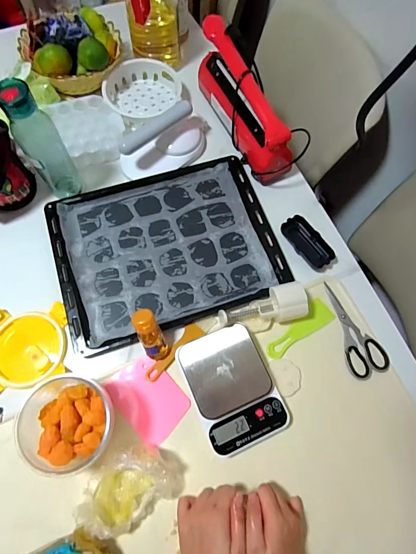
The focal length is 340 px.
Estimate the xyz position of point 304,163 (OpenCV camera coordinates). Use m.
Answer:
(0.242, -0.285, 0.845)

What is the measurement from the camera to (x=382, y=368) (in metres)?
0.569

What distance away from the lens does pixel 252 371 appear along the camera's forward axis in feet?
1.746

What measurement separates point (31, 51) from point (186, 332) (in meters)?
0.669

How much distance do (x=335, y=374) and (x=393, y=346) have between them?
115 millimetres

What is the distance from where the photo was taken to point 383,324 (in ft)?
1.964

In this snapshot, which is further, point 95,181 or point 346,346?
point 95,181

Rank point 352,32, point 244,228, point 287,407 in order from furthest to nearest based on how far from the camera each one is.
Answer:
point 352,32 > point 244,228 > point 287,407

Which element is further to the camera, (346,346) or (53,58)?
(53,58)

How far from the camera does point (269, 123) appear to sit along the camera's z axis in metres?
0.601

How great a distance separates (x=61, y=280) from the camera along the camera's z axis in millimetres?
590

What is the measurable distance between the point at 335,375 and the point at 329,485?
165 millimetres

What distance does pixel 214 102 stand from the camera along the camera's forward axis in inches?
27.81

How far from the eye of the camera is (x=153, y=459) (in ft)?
1.531

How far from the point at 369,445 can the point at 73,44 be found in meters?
0.916

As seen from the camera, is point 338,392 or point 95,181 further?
point 95,181

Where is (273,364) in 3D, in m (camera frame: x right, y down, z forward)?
(0.111, 0.147, 0.569)

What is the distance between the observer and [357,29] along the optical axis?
2.334 ft

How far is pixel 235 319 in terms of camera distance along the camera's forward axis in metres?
0.584

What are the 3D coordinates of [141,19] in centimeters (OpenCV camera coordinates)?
(-13.2, -51.3, 67.1)

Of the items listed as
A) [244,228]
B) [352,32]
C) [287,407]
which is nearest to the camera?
[287,407]

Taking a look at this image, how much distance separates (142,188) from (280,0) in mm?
572

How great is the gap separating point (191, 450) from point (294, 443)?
16.4cm
